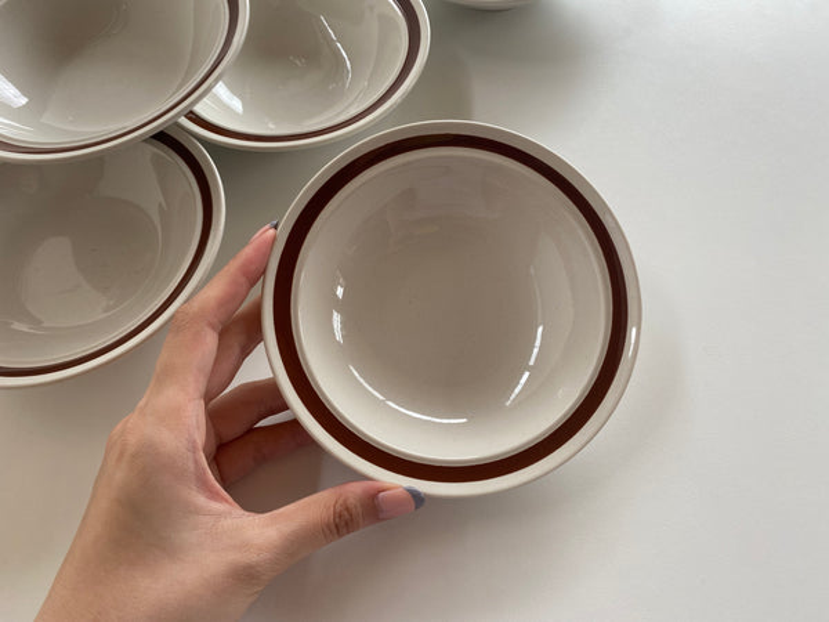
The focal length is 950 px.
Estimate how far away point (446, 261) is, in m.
0.410
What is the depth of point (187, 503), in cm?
33.6
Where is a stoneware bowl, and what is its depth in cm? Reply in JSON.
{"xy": [451, 307], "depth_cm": 40.3}
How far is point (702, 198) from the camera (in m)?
0.442
